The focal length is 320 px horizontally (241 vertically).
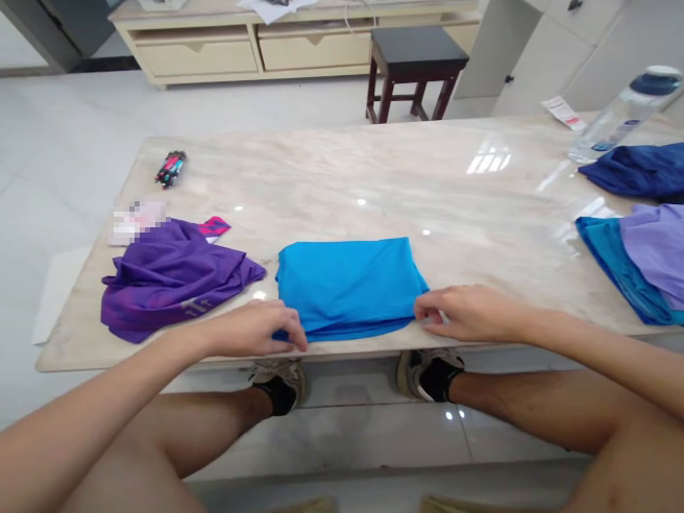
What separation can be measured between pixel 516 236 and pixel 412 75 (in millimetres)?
917

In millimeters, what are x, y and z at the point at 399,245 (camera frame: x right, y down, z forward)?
(94, -26, 544)

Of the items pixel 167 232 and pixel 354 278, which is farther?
pixel 167 232

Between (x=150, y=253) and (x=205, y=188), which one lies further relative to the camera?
(x=205, y=188)

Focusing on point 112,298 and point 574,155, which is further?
point 574,155

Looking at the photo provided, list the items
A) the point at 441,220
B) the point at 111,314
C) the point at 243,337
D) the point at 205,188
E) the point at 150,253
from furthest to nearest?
the point at 205,188
the point at 441,220
the point at 150,253
the point at 111,314
the point at 243,337

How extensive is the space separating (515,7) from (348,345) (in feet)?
5.184

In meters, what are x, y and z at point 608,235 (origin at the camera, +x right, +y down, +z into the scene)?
(0.445, -0.049, 0.567)

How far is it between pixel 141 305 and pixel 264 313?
0.200 metres

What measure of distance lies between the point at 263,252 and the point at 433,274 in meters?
0.297

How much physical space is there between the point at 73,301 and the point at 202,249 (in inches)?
9.37

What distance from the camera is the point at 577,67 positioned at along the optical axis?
860 mm

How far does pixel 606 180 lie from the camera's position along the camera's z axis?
0.680 metres

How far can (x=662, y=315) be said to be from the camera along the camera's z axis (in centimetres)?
49.7

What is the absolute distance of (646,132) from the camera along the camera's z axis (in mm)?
810

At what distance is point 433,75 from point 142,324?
1.297 m

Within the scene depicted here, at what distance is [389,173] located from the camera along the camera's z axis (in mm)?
698

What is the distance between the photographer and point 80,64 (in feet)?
6.930

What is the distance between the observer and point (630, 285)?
0.527m

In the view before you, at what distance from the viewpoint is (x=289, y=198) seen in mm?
662

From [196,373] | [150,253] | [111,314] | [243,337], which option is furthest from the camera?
[196,373]

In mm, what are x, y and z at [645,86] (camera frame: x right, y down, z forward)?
(502, -376, 537)

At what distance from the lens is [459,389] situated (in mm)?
635
